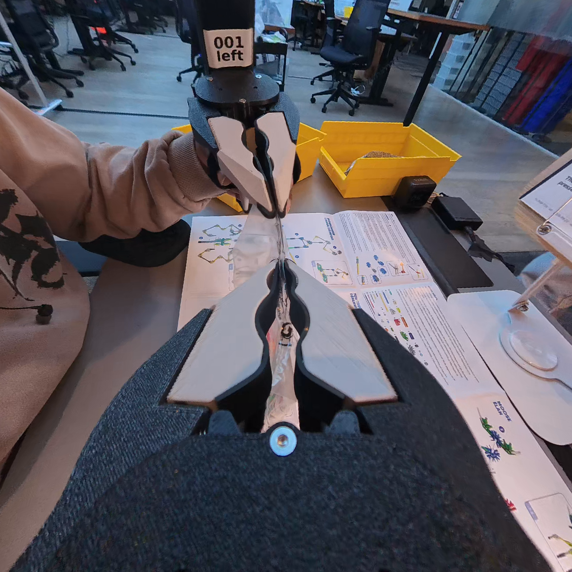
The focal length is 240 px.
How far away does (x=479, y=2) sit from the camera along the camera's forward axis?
12.677ft

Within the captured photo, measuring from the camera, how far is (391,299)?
40.8 centimetres

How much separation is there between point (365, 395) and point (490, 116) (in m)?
5.751

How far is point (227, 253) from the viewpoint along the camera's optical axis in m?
0.430

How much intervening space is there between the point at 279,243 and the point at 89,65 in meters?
5.136

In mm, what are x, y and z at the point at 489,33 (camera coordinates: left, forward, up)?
(-3251, 3837, 4042)

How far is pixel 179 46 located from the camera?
4.539 m

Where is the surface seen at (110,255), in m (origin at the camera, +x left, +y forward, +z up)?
(0.288, 0.395, 0.050)

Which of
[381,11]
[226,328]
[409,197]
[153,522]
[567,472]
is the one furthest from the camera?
[381,11]

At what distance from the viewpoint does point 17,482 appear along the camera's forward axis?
0.224m

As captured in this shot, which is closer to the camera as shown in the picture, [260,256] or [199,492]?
[199,492]

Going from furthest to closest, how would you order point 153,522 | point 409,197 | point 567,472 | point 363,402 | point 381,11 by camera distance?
point 381,11, point 409,197, point 567,472, point 363,402, point 153,522

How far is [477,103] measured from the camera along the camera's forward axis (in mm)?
4115

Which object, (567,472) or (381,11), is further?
(381,11)

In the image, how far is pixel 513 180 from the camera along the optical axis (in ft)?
7.872

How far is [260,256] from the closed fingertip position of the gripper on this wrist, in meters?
0.035

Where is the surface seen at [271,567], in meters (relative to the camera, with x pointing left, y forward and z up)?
(0.002, 0.037, -0.043)

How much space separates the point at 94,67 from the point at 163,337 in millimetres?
4973

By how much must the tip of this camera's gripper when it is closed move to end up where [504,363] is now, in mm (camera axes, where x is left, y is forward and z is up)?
(-319, 198, -127)

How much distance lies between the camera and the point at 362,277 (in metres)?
0.433

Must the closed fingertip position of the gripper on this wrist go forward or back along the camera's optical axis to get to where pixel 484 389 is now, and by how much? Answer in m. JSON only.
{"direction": "forward", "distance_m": 0.171}

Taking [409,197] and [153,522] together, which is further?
[409,197]

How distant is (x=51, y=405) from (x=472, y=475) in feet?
1.244

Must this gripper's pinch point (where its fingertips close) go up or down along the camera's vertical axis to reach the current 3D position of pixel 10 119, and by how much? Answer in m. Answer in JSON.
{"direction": "up", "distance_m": 0.168}

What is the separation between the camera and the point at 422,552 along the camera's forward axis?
0.125 ft

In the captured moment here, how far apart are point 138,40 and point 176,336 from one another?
22.988 feet

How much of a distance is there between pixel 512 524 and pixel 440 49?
3771mm
